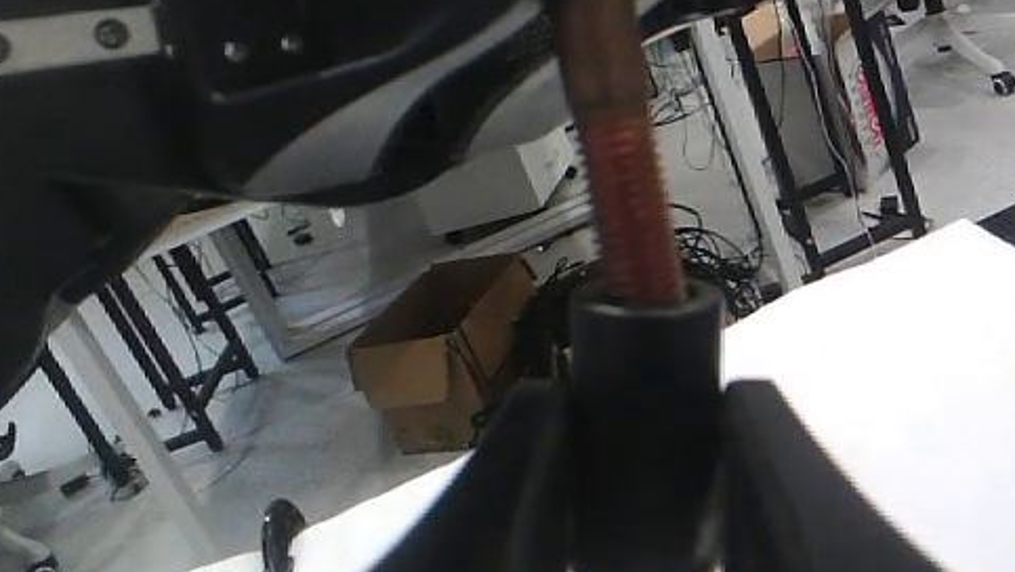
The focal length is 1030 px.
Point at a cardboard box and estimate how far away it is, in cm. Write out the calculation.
Position in the image: (433, 360)
Edge pixels: (385, 415), (533, 277)
Span in the image = sqrt((533 - 385)**2 + (415 - 277)**2) = 202 px
Actual span ~ 41.0 cm
Depth = focal length * actual span / span in the image = 1030 * 41.0 / 202 = 209.1 cm
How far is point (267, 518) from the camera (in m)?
0.679
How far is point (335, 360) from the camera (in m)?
2.737
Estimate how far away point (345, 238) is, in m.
3.517
